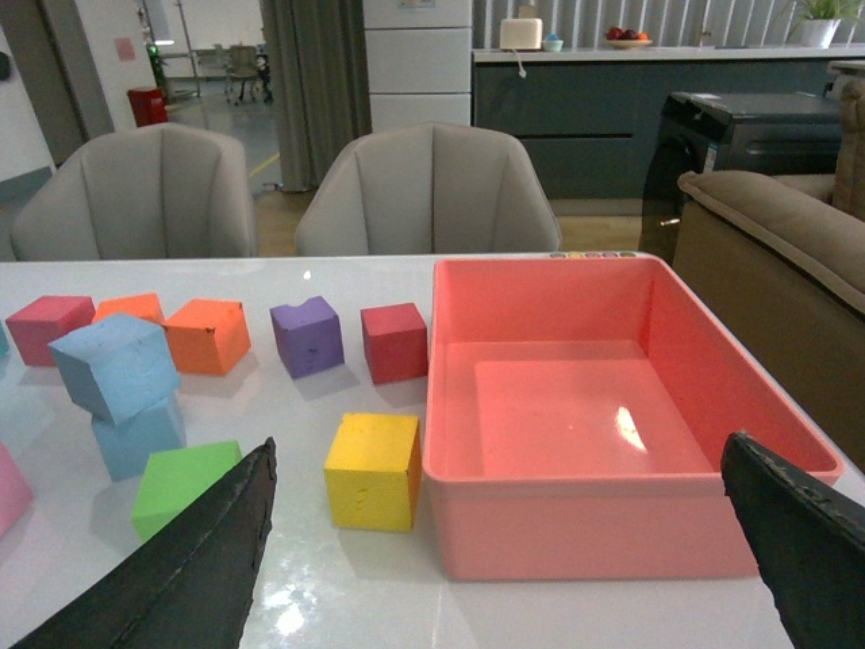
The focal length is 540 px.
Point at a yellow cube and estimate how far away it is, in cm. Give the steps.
Position in the image: (375, 468)
Edge pixels: (370, 530), (375, 413)
Size in the image = √((375 − 370)² + (530 − 413)²) = 117 px
Physical size ≈ 8.7 cm
Distance = focal length × physical size / size in the image = 540 × 8.7 / 117 = 40.2 cm
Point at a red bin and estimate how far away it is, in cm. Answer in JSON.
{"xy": [608, 507], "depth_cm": 31.7}
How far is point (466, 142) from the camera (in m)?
1.040
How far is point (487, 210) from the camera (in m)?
1.026
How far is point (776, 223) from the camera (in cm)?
125.1
